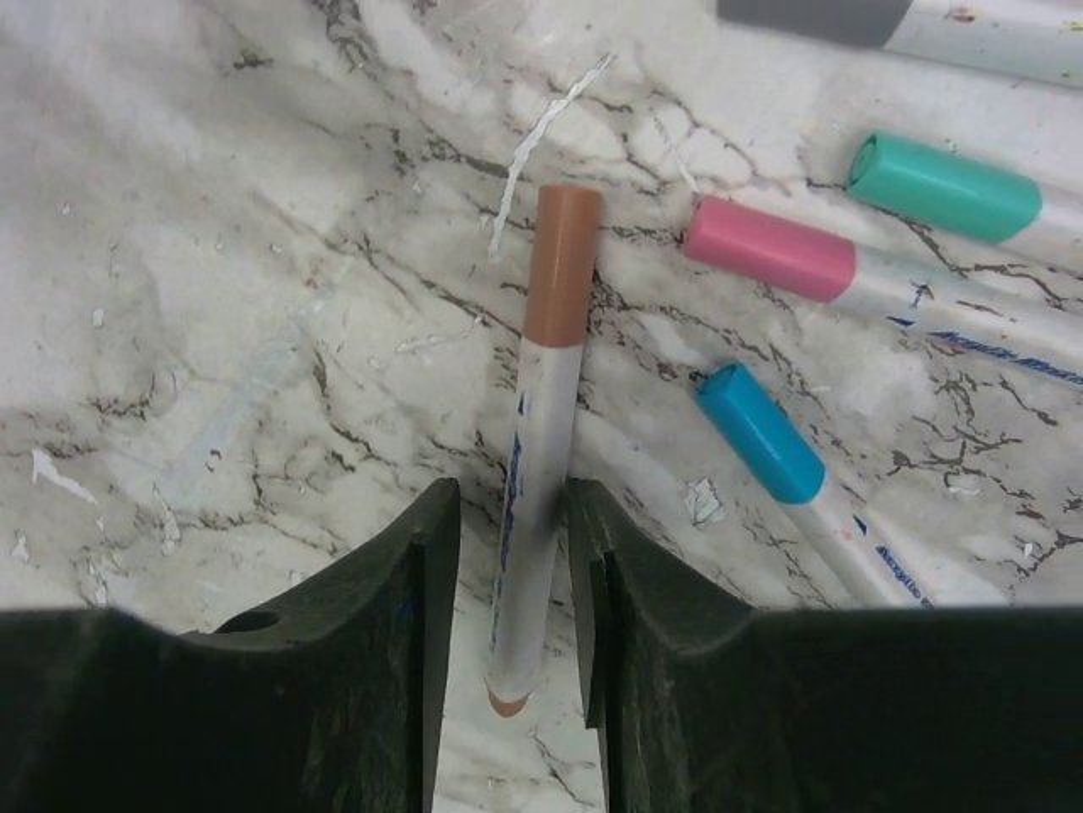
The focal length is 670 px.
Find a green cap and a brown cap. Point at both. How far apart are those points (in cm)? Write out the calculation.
Green cap: pixel (984, 202), depth ≈ 11.7 cm
Brown cap: pixel (569, 210), depth ≈ 12.4 cm
Gap across the image ≈ 7.3 cm
Depth gap = 12.4 − 11.7 = 0.7 cm
Distance = √(gap across the image² + depth gap²) = √(7.3² + 0.7²) = 7.3 cm
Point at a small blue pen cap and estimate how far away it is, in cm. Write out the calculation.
Position in the image: (731, 397)
Opposite edges: (712, 375), (812, 497)
Size in the image = √((812 − 712)² + (497 − 375)²) = 158 px
Actual size ≈ 3.2 cm
Depth = focal length × actual size / size in the image = 670 × 3.2 / 158 = 13.6 cm
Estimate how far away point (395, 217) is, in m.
0.137
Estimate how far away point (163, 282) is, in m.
0.146
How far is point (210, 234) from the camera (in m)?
0.142
